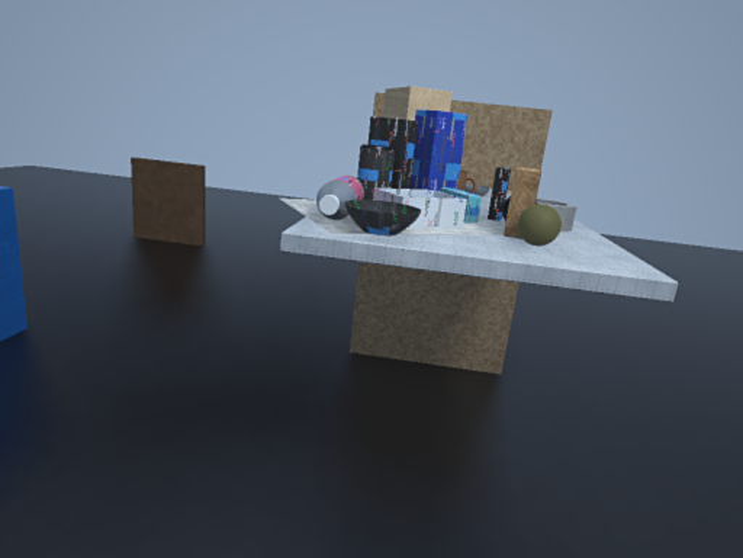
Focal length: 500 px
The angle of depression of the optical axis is 17°.
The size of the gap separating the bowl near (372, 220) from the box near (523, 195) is 0.16 meters.
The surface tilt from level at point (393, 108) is 90°.
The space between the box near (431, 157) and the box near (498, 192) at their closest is 0.08 meters.
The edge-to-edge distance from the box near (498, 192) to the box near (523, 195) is 0.10 meters.
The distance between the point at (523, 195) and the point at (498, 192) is 0.18 meters.
